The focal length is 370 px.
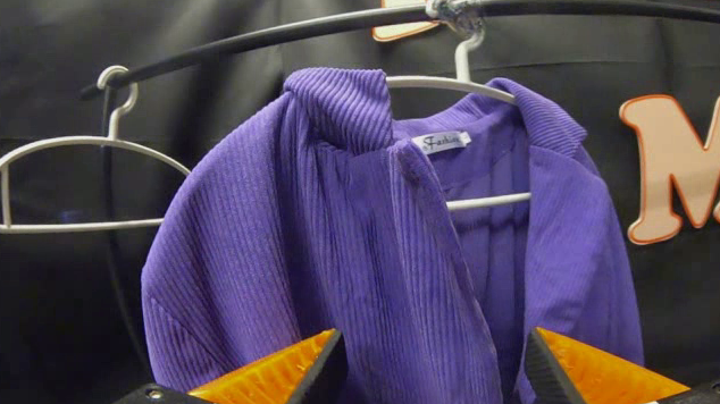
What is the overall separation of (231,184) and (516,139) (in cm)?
21.9

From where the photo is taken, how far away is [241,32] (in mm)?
659

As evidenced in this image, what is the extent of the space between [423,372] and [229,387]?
0.092 m

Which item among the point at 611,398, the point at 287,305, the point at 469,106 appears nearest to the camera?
the point at 611,398

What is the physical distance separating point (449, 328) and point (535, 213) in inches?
5.22

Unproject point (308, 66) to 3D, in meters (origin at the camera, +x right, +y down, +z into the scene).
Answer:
(-0.121, -0.321, 0.719)

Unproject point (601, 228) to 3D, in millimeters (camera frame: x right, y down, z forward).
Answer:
(167, 26, 213)

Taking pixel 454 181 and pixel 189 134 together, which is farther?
pixel 189 134

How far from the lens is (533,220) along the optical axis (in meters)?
0.234

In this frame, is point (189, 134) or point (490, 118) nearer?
point (490, 118)

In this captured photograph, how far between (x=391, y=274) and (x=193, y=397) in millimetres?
108

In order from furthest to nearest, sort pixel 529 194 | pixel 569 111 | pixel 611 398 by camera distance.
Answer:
1. pixel 569 111
2. pixel 529 194
3. pixel 611 398

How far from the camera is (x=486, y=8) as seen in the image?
8.78 inches

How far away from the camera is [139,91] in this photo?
19.05 inches

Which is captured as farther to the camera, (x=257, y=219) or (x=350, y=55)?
(x=350, y=55)

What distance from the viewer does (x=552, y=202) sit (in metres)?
0.226

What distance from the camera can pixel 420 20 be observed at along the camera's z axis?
0.242m

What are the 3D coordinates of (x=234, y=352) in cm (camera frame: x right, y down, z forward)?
(-6.3, 8.1, 15.3)

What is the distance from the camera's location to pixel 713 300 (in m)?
0.408

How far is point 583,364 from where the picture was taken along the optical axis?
98 millimetres

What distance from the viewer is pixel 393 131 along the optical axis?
0.168m

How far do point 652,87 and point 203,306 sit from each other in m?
0.710

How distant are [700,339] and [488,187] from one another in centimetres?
64.1
